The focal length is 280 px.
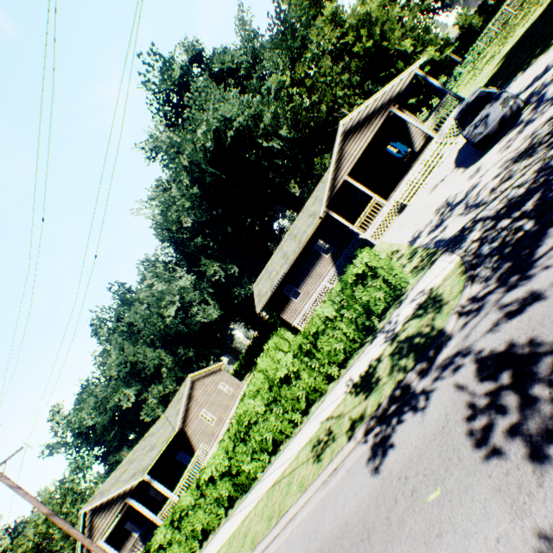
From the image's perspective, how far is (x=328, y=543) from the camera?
5703mm

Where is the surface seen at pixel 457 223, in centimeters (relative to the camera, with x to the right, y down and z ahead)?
(627, -184, 957)

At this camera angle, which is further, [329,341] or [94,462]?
[94,462]

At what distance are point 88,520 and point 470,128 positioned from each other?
110 feet

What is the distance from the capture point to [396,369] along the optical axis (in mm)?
7219

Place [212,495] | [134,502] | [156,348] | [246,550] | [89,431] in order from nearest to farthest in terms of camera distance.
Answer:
[246,550]
[212,495]
[134,502]
[156,348]
[89,431]

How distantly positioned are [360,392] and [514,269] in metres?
4.98

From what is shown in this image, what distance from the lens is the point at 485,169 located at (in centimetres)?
1026

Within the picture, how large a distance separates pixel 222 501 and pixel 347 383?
859 cm

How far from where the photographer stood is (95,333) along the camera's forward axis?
212ft

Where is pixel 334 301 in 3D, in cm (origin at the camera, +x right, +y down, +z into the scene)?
(219, 96, 1040)

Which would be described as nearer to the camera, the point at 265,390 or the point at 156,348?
the point at 265,390

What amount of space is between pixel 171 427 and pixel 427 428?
2423 centimetres

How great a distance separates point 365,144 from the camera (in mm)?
18500

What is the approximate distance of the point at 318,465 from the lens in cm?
781

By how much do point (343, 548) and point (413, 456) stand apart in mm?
2244

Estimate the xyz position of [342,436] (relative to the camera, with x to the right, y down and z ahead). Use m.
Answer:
(1.81, 4.39, 7.57)

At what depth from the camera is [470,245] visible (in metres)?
7.74

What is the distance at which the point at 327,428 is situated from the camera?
8.73 metres

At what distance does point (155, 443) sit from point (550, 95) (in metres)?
30.4

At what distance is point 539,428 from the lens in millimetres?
3547

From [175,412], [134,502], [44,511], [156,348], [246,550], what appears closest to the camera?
[246,550]

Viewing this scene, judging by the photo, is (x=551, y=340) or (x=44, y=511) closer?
(x=551, y=340)
